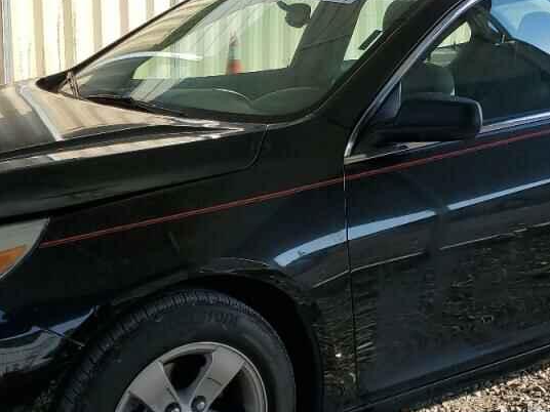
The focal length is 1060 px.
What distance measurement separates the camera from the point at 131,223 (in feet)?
8.94

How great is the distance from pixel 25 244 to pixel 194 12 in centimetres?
190

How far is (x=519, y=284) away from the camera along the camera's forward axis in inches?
135

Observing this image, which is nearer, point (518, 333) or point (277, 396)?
point (277, 396)

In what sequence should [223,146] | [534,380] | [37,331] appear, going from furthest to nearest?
1. [534,380]
2. [223,146]
3. [37,331]

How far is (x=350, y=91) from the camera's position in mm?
3200

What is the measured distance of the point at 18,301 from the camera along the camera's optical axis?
2.55m

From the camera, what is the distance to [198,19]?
13.7ft

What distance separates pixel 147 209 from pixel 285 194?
0.42 m

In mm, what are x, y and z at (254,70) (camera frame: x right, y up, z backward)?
(-69, 469, -3720)

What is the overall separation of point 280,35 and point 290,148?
92 cm

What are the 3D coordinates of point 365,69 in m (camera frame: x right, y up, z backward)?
(0.28, 0.42, -3.26)

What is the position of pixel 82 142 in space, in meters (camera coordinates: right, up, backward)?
(-0.55, 0.18, -3.06)

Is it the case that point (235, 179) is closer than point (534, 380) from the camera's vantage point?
Yes

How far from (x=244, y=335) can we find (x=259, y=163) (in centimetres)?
48

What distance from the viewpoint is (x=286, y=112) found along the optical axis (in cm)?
322

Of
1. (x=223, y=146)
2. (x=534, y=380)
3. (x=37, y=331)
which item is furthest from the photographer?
(x=534, y=380)

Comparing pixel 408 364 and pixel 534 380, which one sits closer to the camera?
pixel 408 364

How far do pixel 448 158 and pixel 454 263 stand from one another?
32 centimetres

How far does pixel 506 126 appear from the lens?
3.42 m

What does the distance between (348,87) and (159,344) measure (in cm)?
101

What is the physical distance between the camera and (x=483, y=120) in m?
3.37

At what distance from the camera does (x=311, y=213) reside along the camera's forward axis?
298 cm
